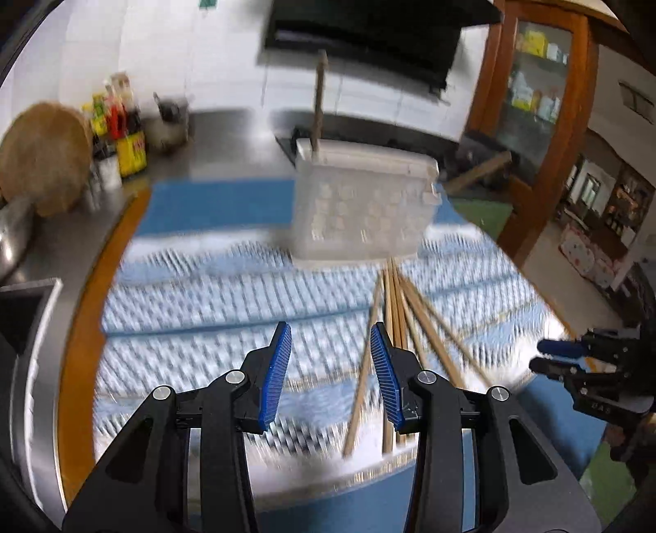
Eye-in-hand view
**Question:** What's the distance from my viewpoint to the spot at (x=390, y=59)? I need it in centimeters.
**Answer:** about 81.5 centimeters

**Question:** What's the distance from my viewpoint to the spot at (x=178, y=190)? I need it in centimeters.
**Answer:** about 40.4 centimeters

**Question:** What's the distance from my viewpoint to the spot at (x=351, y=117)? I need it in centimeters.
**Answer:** about 100.3 centimeters

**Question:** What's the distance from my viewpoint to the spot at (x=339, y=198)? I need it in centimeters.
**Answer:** about 26.6 centimeters

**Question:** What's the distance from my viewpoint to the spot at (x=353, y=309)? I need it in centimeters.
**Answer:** about 28.2 centimeters

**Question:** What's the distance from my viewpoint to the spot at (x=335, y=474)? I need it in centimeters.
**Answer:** about 14.9 centimeters

